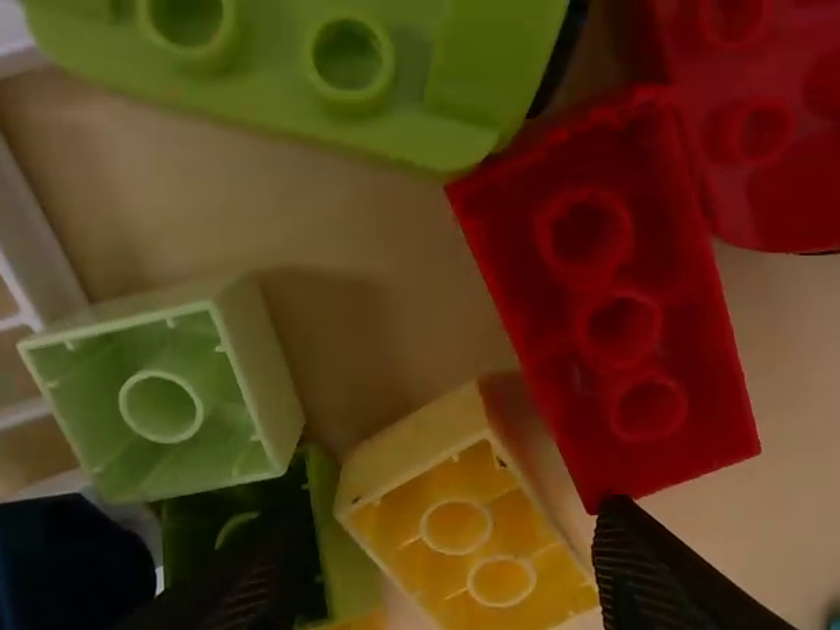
Prompt: Because of the red brick at (630, 301), which side of the frame is the risky lane, left or right?
[A] right [B] left
Response: [A] right

Prompt: If image x increased to the left instead, would the x of the dark green brick at (346, 564) minus the x of the red brick at (630, 301) be negative or positive?
[A] positive [B] negative
Response: [A] positive

Prompt: Which way in the image should the yellow brick at (477, 550) be dragged so it ends up nearer the light green brick at (167, 391), right or left?
[A] right [B] left
Response: [B] left

Prompt: Which way should the light green brick at (167, 391) be pushed to move it toward the nearest side edge of the photo, right or left?
[A] right [B] left
Response: [B] left

Prompt: In the image, which direction should the yellow brick at (477, 550) be nudged to increase its distance from the dark green brick at (346, 564), left or right?
[A] right [B] left
Response: [A] right

Prompt: If y coordinates were measured upward from the bottom edge of the photo, which of the yellow brick at (477, 550) or the red brick at (630, 301) would have the smaller y?
[A] the red brick [B] the yellow brick
Response: [B] the yellow brick

